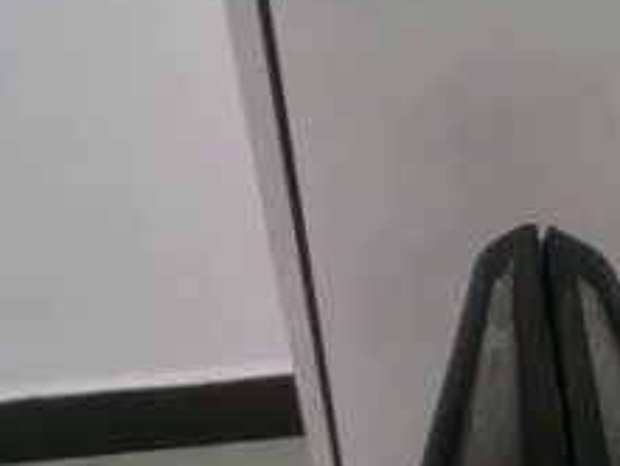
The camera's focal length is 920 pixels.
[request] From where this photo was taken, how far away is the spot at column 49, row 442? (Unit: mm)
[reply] 777 mm
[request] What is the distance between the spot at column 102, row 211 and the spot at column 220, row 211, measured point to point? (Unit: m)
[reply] 0.077 m
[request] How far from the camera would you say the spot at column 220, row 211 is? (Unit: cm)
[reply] 65.3 cm
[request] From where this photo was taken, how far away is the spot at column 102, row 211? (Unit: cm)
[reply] 65.5 cm
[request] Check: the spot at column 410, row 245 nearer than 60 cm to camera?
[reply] yes
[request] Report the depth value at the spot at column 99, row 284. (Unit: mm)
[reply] 693 mm
